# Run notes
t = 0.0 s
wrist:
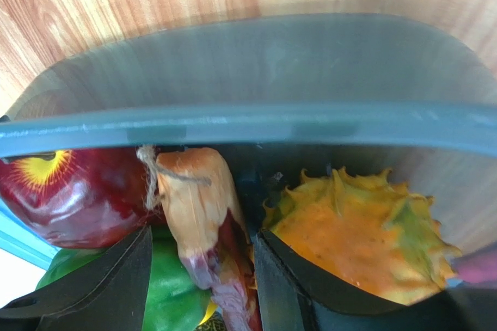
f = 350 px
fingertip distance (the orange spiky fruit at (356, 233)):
6.7cm
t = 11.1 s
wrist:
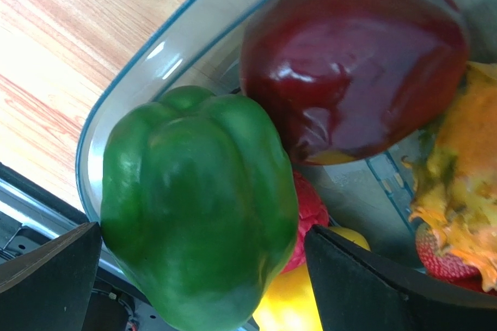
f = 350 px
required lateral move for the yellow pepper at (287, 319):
right
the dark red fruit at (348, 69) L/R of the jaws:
right
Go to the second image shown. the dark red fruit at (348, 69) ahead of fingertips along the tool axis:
2.4cm
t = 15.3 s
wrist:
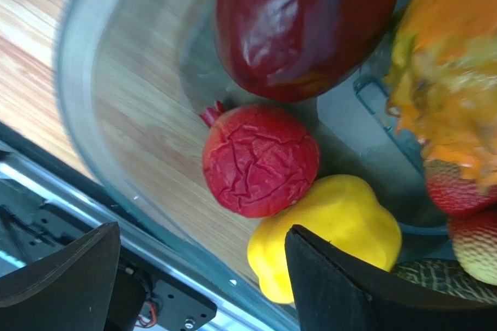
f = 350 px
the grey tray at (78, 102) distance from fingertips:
8.2cm
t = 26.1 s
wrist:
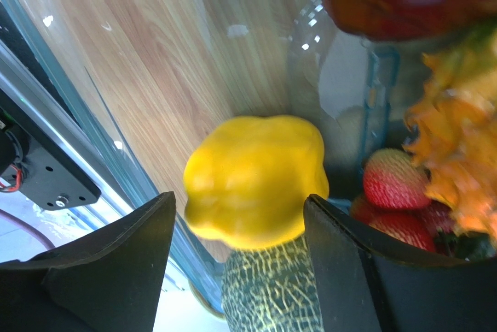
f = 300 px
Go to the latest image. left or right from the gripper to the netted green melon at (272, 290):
right
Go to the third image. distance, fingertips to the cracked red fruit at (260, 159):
5.5cm
